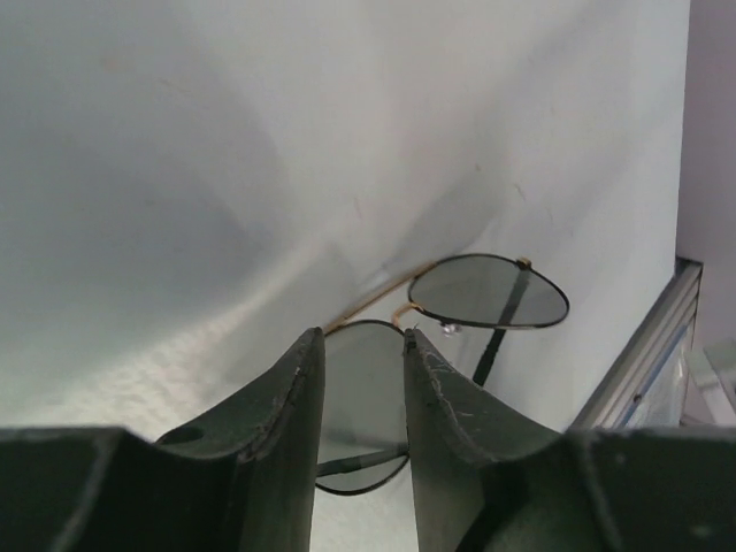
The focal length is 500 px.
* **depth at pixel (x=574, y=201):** 11.2 inches.
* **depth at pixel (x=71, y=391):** 5.0 inches.
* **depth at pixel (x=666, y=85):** 12.7 inches.
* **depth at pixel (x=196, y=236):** 5.4 inches.
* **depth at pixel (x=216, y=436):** 2.7 inches.
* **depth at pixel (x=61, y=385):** 4.9 inches.
